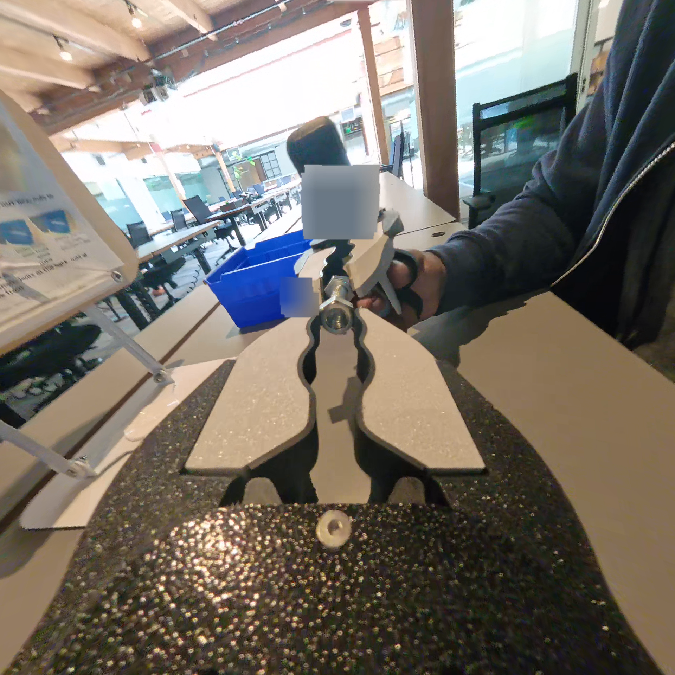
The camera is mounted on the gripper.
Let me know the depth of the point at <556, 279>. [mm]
365 mm
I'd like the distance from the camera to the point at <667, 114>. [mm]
217 mm
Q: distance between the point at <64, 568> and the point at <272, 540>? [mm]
299 mm
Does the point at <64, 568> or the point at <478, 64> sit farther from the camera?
the point at <478, 64>
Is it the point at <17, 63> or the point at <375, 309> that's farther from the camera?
the point at <17, 63>
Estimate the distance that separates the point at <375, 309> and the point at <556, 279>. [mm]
279 mm
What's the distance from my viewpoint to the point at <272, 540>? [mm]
47 mm
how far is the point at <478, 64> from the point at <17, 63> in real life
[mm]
6089 mm
